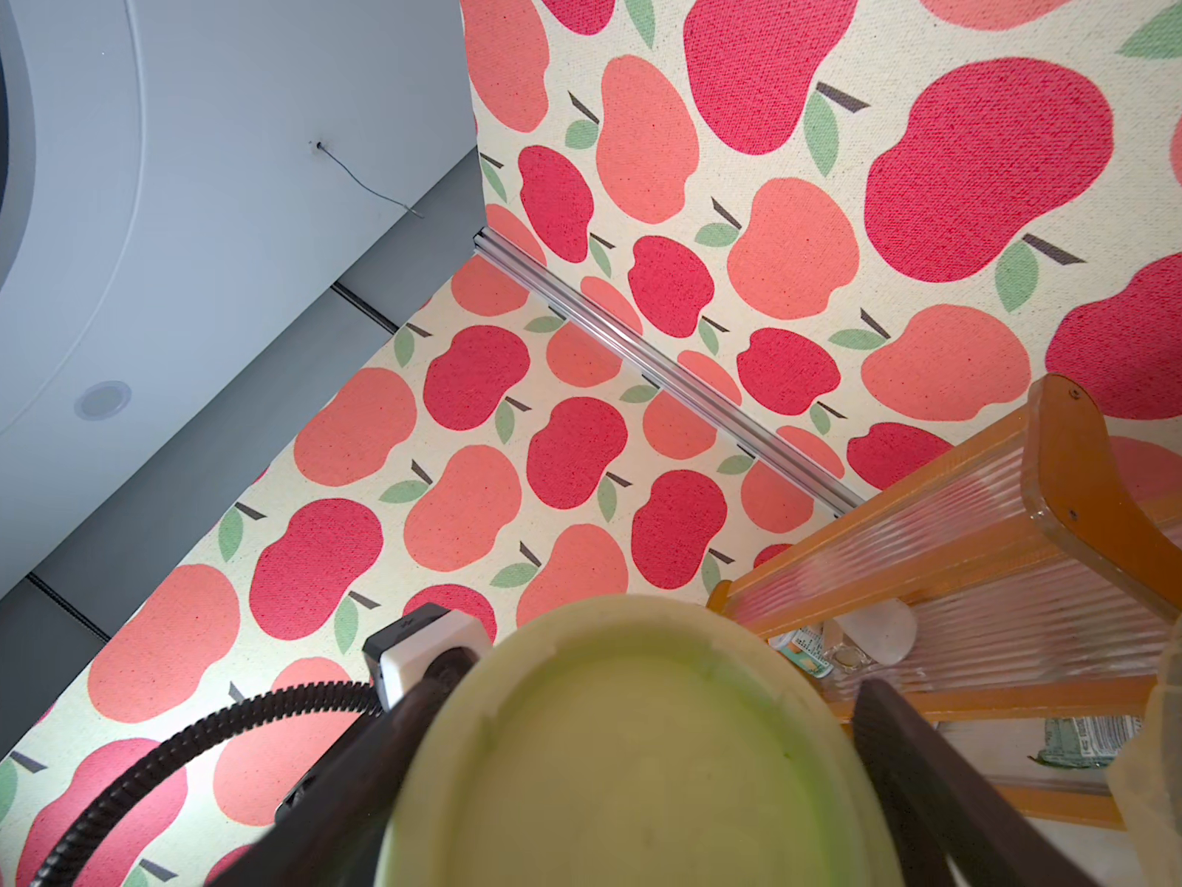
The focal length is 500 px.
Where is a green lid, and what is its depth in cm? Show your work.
Position in the image: (633, 749)
Edges: (424, 741), (848, 741)
Apparent span = 848 - 424 = 424 px
Real span ≈ 7.1 cm
Depth = focal length · real span / apparent span = 500 · 7.1 / 424 = 8.4 cm
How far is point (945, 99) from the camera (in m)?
0.367
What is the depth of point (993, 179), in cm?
38.4
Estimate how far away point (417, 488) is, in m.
0.760
